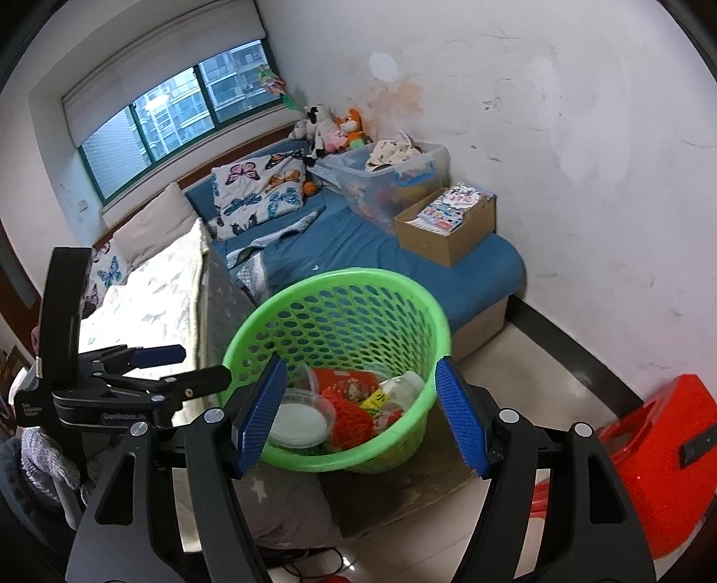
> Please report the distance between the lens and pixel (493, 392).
78.3 cm
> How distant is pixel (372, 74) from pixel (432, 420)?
124.6 cm
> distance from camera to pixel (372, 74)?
91.8 cm
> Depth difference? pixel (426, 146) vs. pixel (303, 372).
51.6 cm
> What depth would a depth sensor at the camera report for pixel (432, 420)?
42.2 cm
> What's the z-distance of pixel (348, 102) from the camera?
122.2 cm
